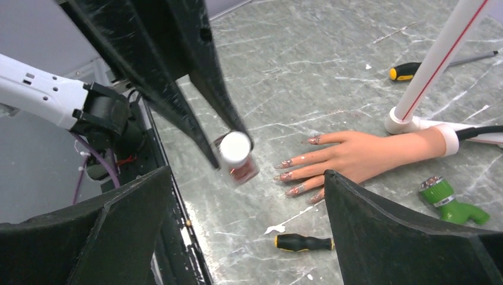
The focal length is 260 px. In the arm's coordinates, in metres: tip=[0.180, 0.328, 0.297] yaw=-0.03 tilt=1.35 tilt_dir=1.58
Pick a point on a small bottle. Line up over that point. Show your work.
Small bottle: at (233, 143)
Spot straight below the gripper: (246, 173)
Gap right in the picture ≈ -0.002 m
Gap up in the picture ≈ 0.010 m
Picture right, in the arm's axes = (cos(yaw), sin(yaw)) = (cos(-0.03), sin(-0.03)) = (1.000, -0.030)
Picture up, in the arm's axes = (-sin(yaw), cos(yaw)) = (0.030, 1.000)
Move = gap right × picture right + gap up × picture up = -0.002 × (1.000, -0.030) + 0.010 × (0.030, 1.000) = (-0.002, 0.010) m
Target = tip + move = (0.180, 0.328) + (-0.002, 0.010) = (0.178, 0.338) m
Distance to move = √((-0.002)² + 0.010²) = 0.010 m
Lined up before moving (within 0.02 m)? 0.010 < 0.02, so yes
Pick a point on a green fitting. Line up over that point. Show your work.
Green fitting: at (458, 212)
Spot straight below the gripper: (246, 173)
Gap right in the picture ≈ 0.245 m
Gap up in the picture ≈ 0.022 m (as if seen from straight overhead; perspective puts the point's pixel below the landing spot)
Picture right, in the arm's axes = (cos(yaw), sin(yaw)) = (cos(-0.03), sin(-0.03)) = (1.000, -0.030)
Picture up, in the arm's axes = (-sin(yaw), cos(yaw)) = (0.030, 1.000)
Move = gap right × picture right + gap up × picture up = 0.245 × (1.000, -0.030) + 0.022 × (0.030, 1.000) = (0.246, 0.015) m
Target = tip + move = (0.180, 0.328) + (0.246, 0.015) = (0.426, 0.343) m
Distance to move = √(0.246² + 0.015²) = 0.246 m
Lined up before moving (within 0.02 m)? 0.246 ≥ 0.02, so no
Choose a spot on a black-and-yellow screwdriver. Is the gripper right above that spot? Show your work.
Black-and-yellow screwdriver: at (402, 72)
Spot straight below the gripper: (246, 173)
Gap right in the picture ≈ 0.229 m
Gap up in the picture ≈ 0.270 m
Picture right, in the arm's axes = (cos(yaw), sin(yaw)) = (cos(-0.03), sin(-0.03)) = (1.000, -0.030)
Picture up, in the arm's axes = (-sin(yaw), cos(yaw)) = (0.030, 1.000)
Move = gap right × picture right + gap up × picture up = 0.229 × (1.000, -0.030) + 0.270 × (0.030, 1.000) = (0.237, 0.263) m
Target = tip + move = (0.180, 0.328) + (0.237, 0.263) = (0.417, 0.591) m
Distance to move = √(0.237² + 0.263²) = 0.354 m
Lined up (within 0.02 m)? 0.354 ≥ 0.02, so no
